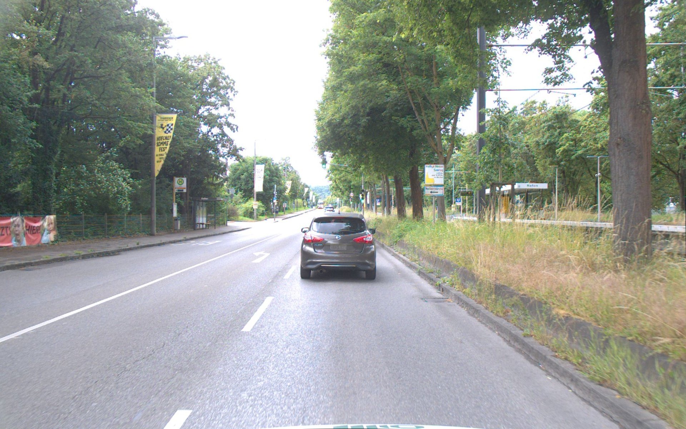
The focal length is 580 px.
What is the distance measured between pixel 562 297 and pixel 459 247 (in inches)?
231

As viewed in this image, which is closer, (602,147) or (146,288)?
(146,288)

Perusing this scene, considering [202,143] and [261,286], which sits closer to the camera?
[261,286]

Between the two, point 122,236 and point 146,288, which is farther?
point 122,236

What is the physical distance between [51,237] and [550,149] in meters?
39.1

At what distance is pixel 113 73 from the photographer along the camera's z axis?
2263 cm

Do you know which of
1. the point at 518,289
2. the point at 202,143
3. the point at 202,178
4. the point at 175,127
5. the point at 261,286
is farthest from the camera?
the point at 202,178

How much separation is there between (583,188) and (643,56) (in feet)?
8.13

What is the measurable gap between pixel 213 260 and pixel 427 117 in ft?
47.1

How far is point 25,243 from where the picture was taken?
66.3 feet

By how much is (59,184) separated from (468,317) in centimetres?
2249

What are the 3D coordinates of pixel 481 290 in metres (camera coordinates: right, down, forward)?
(2.10, 1.19, 9.08)

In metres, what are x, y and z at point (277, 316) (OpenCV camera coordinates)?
(-1.07, 1.49, 8.61)

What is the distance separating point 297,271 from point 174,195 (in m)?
25.7

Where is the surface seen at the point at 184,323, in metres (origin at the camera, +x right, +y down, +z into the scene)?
(-2.24, 1.47, 7.91)

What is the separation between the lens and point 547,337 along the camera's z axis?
6208mm

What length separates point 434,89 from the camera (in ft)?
75.3

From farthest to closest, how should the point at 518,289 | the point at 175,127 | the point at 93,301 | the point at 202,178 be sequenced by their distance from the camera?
the point at 202,178
the point at 175,127
the point at 93,301
the point at 518,289

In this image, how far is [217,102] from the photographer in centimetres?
4318

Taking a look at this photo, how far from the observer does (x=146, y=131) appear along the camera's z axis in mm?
33314

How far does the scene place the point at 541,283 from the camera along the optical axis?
784 centimetres

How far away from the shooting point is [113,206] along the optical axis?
30.0 m

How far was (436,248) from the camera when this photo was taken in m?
15.8
